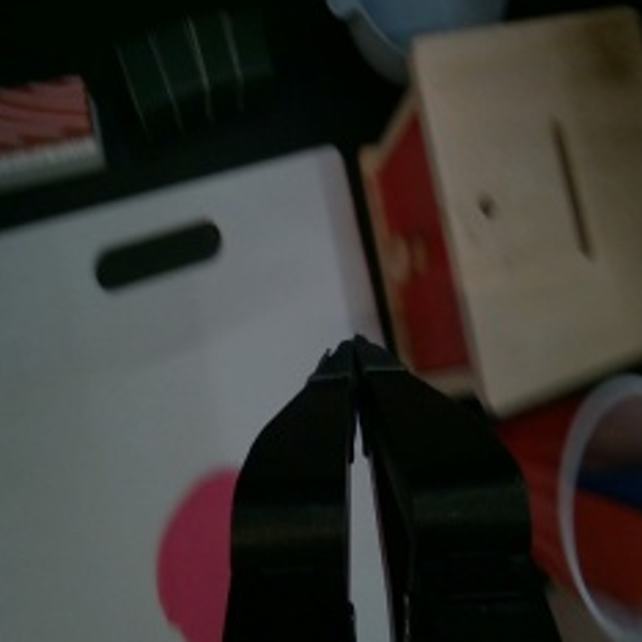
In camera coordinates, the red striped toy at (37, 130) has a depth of 10 inches.
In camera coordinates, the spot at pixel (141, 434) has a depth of 11 inches.
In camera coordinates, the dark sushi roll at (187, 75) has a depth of 10 inches.
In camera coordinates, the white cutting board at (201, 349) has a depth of 11 inches.
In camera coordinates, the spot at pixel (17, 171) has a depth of 10 inches.
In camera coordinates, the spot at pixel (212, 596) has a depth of 11 inches.
